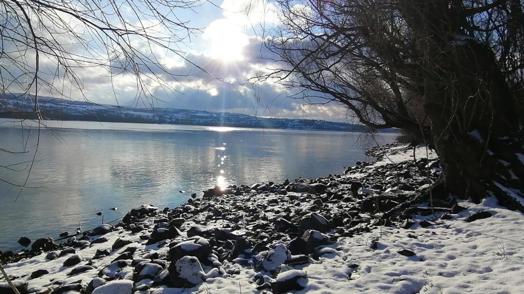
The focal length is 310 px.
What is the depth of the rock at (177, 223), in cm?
679.7
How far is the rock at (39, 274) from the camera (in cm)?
474.2
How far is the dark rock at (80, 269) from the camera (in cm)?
463.7
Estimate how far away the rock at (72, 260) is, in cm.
507.8
